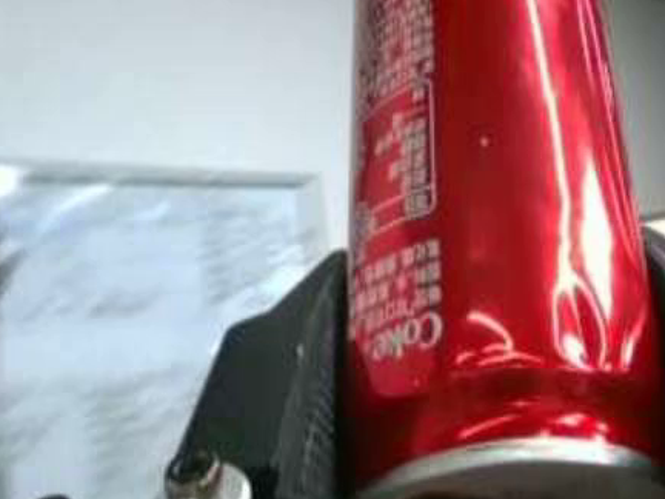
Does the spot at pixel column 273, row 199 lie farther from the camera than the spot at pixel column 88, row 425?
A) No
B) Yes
B
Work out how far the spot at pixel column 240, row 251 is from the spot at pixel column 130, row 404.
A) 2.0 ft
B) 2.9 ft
A
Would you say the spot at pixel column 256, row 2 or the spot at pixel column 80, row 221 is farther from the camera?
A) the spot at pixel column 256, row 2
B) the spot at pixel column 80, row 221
A
